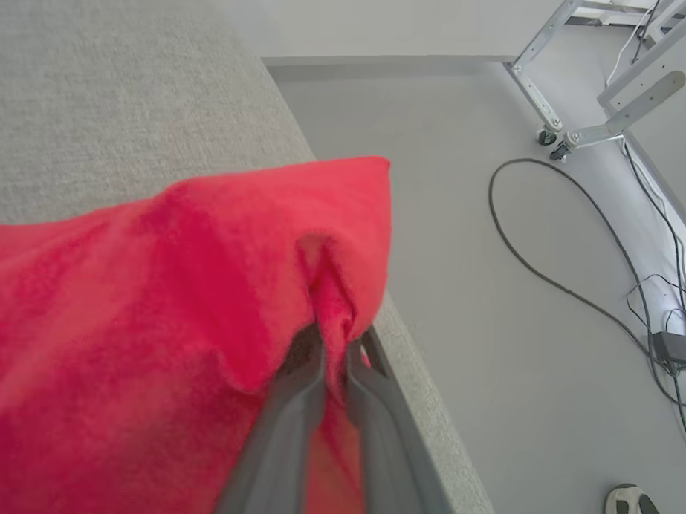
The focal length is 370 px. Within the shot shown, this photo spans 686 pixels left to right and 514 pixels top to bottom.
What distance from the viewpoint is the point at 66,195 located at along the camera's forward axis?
0.499ft

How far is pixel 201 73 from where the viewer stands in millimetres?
217

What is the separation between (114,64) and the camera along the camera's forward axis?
19.5cm

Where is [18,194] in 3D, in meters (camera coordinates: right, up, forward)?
(-0.134, 0.026, 0.144)

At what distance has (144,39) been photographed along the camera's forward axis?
0.214m

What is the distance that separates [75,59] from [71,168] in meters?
0.076

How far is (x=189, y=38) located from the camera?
9.03 inches

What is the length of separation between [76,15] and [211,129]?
110mm

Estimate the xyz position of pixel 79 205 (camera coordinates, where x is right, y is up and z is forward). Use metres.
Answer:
(-0.113, 0.022, 0.152)

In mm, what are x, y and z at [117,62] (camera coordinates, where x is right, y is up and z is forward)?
(-125, 109, 197)

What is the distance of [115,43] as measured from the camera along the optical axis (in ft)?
0.668

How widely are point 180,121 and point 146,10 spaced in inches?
4.02

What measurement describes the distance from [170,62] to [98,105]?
0.182 feet

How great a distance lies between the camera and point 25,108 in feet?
0.536

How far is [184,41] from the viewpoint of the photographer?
0.226 m

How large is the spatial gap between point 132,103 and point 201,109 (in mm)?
35

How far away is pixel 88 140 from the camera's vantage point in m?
0.167

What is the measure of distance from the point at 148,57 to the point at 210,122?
0.059m
